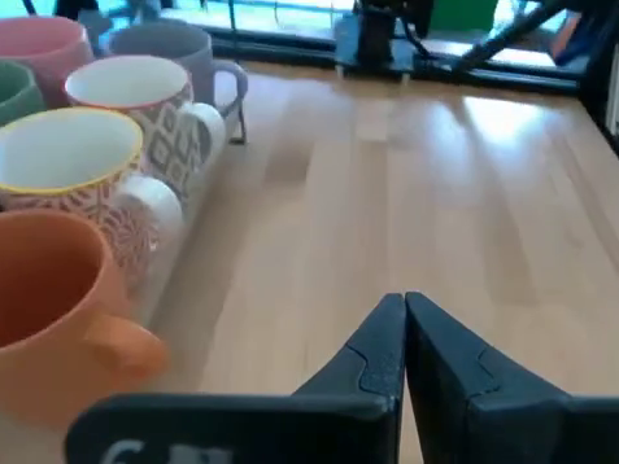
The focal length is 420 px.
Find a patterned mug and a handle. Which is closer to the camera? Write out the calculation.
Patterned mug: pixel (56, 163), depth ≈ 24.3 cm
Handle: pixel (223, 66), depth ≈ 38.5 cm
Compare the depths: 24.3 < 38.5
Answer: patterned mug
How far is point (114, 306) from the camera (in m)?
0.203
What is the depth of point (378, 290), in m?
0.377
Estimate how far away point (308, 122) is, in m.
0.559
